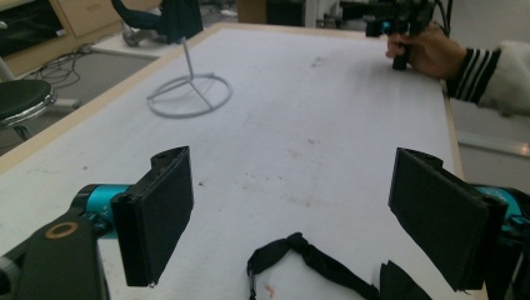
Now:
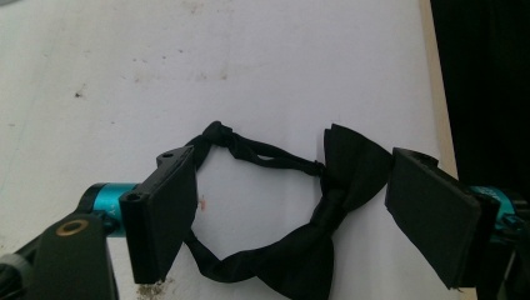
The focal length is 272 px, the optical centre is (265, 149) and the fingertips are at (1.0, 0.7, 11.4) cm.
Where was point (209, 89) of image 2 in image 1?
[295, 209]
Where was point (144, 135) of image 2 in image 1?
[239, 226]
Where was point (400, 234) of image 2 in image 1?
out of view
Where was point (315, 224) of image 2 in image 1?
out of view
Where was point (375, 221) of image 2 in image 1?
out of view
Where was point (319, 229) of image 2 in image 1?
out of view
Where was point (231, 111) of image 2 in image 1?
[309, 230]
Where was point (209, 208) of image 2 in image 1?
[276, 296]
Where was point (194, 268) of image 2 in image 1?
out of view
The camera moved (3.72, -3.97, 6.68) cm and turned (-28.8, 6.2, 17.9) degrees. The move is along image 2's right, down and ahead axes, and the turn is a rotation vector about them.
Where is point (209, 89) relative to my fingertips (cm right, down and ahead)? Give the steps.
In image 1: (295, 209)
Lens distortion: small
With the camera's turn undone = (295, 209) rotated by (28.8, -6.2, -17.9) degrees = (261, 64)
Shift in x = 261 - 209 = 52 px
Pixels from centre = 261 - 265 = -4 px
Depth = (focal length × move right - pixels from centre × move ahead) / shift = (272 × 3.72 - (-4) × 6.68) / 52 = (1011.84 - (-26.72)) / 52 = 1038.56 / 52 = 20.0 cm
Right of the camera = (x - centre x) × depth / focal length = (209 - 265) × 20.0 / 272 = -4.1 cm
Down from the camera = (y - centre y) × depth / focal length = (89 - 149) × 20.0 / 272 = -4.4 cm
Offset = (right, down, depth) - fingertips = (-4.1, -4.4, 20.0) - (1.0, 0.7, 11.4) = (-5.1, -5.1, 8.6) cm
Would the fingertips close on that exact spot? no
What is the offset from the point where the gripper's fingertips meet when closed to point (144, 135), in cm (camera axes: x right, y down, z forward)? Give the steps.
In image 1: (239, 226)
Lens distortion: small
With the camera's turn undone = (239, 226) rotated by (28.8, -6.2, -17.9) degrees = (213, 97)
Shift in x = 213 - 144 = 69 px
Pixels from centre = 213 - 265 = -52 px
Depth = (focal length × move right - pixels from centre × move ahead) / shift = (272 × 3.72 - (-52) × 6.68) / 69 = (1011.84 - (-347.36)) / 69 = 1359.2 / 69 = 19.7 cm
Right of the camera = (x - centre x) × depth / focal length = (144 - 265) × 19.7 / 272 = -8.8 cm
Down from the camera = (y - centre y) × depth / focal length = (135 - 149) × 19.7 / 272 = -1.0 cm
Offset = (right, down, depth) - fingertips = (-8.8, -1.0, 19.7) - (1.0, 0.7, 11.4) = (-9.8, -1.7, 8.3) cm
Would the fingertips close on that exact spot? no
